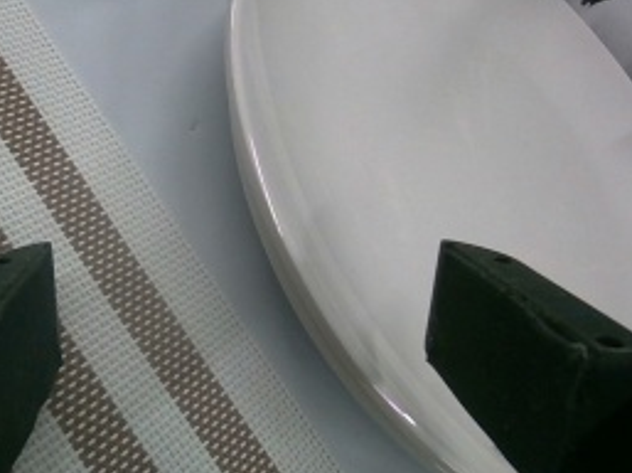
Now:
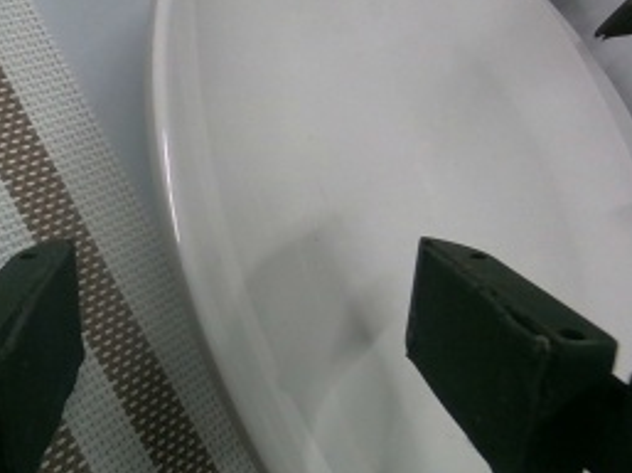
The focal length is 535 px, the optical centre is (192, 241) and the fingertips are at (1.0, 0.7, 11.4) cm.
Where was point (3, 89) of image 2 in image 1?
[14, 89]
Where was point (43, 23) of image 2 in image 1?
[41, 24]
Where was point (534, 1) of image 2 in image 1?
out of view
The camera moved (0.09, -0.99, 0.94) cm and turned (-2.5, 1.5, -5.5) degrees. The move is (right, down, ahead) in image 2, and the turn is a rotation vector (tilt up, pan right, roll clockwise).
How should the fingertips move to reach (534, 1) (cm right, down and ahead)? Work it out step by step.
Match in image 1: out of view, so can't triangulate
Depth by eye ≈ 19.8 cm
Right of the camera ≈ 12.8 cm
Down from the camera ≈ -9.0 cm
From the fingertips = (right, down, depth) - fingertips = (12.8, -9.0, 19.8) - (1.0, 0.7, 11.4) = (11.8, -9.7, 8.4) cm
Between the fingers? no
